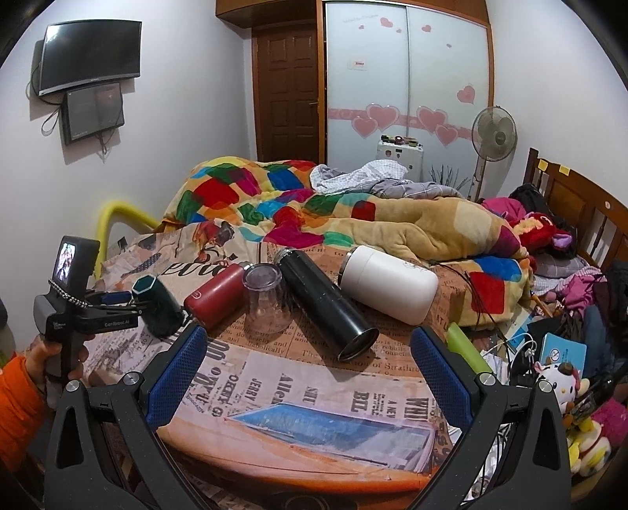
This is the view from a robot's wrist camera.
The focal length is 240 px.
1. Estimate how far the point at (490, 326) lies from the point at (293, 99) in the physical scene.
274.9 cm
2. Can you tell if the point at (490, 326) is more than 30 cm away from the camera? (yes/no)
yes
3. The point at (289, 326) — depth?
35.0 cm
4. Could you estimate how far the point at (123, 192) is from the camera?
114.0 cm
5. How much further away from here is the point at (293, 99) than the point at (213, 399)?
204.2 cm
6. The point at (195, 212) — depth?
76.1 cm
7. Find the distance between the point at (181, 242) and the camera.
72.5 cm
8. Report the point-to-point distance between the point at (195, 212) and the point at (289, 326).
60.1 cm
